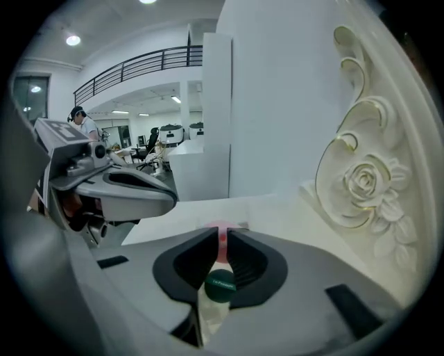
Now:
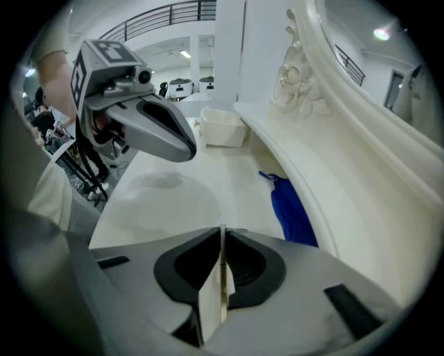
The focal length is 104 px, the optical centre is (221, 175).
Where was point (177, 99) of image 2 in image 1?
[169, 145]
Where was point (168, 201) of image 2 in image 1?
out of view
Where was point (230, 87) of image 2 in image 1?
[222, 137]
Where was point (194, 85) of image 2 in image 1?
[185, 131]
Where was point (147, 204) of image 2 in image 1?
out of view
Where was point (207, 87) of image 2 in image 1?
[197, 133]
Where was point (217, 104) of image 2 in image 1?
[209, 156]
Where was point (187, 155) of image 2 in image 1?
moved
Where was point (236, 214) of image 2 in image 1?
out of view
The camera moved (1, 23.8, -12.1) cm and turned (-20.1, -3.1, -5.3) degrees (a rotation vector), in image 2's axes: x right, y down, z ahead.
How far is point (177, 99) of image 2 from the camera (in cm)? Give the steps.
Match in image 1: (169, 145)
Lens distortion: too large to triangulate
Depth ≈ 197.5 cm
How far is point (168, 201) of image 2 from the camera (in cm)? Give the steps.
Match in image 1: out of view, so can't triangulate
Depth ≈ 15.9 cm
